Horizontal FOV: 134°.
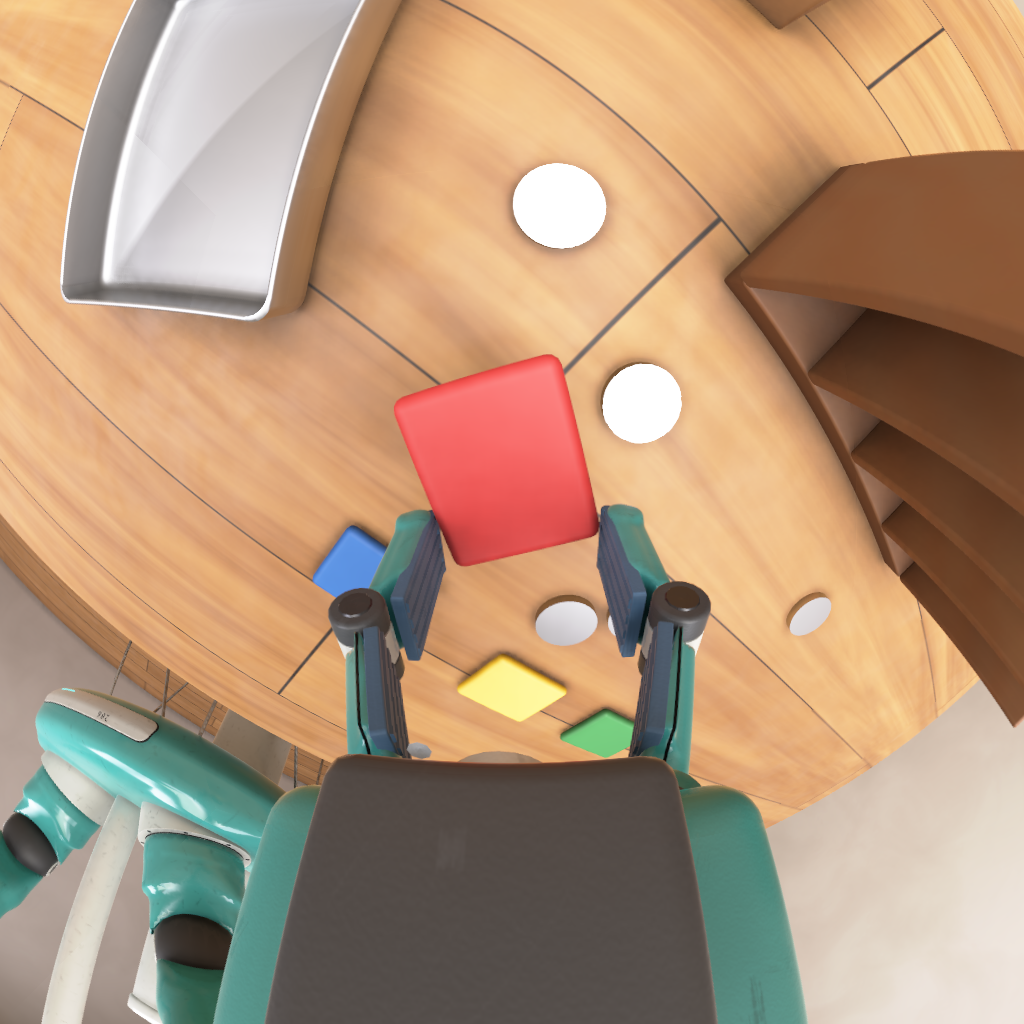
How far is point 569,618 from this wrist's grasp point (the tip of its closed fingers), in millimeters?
121

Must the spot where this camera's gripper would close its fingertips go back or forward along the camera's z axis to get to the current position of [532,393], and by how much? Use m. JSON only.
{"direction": "back", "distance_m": 0.020}

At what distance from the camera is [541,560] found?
0.754 feet

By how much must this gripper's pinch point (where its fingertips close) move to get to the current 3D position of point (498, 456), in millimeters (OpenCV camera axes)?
(-6, -31, -11)

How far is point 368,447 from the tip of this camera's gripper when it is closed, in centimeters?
10.4

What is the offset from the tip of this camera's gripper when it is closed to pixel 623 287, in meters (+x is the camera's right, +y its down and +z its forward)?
(0.044, -0.108, 0.026)

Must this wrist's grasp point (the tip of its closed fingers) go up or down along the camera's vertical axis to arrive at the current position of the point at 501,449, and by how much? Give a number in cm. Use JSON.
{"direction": "up", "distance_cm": 3.3}

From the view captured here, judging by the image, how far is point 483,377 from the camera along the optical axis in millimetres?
115

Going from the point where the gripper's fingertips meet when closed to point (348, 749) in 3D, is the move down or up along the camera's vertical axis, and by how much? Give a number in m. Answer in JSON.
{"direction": "down", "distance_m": 0.033}

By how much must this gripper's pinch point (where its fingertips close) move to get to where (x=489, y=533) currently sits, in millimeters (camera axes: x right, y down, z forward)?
(-9, -8, 2)

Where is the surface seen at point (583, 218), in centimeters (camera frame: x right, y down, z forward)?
(2.8, -11.4, 14.2)

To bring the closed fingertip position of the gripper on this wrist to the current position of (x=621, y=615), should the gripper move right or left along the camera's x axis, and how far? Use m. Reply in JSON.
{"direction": "right", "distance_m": 0.027}

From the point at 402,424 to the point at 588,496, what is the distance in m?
0.06

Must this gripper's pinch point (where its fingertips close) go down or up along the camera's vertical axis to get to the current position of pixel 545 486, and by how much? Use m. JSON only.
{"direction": "up", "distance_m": 0.023}

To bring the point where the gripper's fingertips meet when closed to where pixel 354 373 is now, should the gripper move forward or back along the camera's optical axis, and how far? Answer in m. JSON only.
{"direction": "forward", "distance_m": 0.044}

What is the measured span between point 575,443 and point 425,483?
46 millimetres

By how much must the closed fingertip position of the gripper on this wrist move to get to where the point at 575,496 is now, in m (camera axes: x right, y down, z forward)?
(0.017, -0.020, -0.005)

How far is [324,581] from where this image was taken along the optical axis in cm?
22.8

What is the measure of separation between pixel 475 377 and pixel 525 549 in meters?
0.06

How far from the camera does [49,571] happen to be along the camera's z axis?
1.28 metres
